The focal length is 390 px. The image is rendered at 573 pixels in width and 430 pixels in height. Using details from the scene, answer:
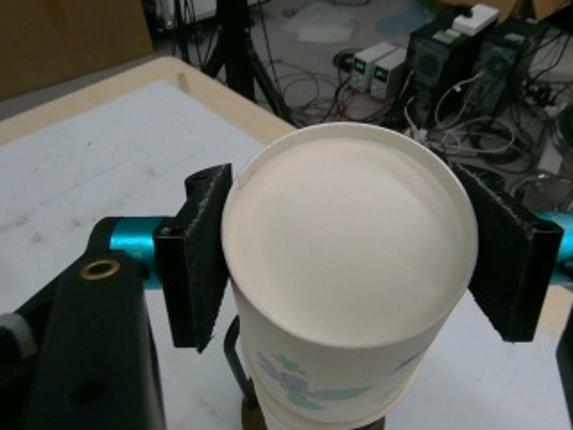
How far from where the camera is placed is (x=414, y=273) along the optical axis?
0.085 metres

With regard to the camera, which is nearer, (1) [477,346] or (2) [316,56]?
(1) [477,346]

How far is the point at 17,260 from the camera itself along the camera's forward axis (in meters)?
0.389

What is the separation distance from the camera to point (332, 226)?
0.092 metres

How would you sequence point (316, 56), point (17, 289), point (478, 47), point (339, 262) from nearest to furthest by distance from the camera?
1. point (339, 262)
2. point (17, 289)
3. point (478, 47)
4. point (316, 56)

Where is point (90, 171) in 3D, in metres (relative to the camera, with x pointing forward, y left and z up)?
(0.473, 0.232, 0.052)

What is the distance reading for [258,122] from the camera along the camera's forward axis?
22.24 inches

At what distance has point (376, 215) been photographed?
0.093 m

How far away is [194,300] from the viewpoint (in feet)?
0.270

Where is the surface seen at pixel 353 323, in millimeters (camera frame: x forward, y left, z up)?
(80, -14, -23)

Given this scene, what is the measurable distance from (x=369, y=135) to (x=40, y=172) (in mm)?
482

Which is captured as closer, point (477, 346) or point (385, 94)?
point (477, 346)

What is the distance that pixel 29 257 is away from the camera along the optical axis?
0.392 meters

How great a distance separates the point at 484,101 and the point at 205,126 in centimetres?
138.4

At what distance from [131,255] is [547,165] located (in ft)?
5.143

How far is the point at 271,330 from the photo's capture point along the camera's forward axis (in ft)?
0.279

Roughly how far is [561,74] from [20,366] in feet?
7.807

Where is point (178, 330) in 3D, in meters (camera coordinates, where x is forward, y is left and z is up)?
(0.085, 0.023, -0.025)

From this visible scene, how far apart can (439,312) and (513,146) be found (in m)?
1.684

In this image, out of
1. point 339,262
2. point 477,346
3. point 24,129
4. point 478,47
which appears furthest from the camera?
point 478,47

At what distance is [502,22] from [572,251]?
1.778 meters

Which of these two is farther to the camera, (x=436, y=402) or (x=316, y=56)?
(x=316, y=56)

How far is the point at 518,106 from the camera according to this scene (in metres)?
1.687
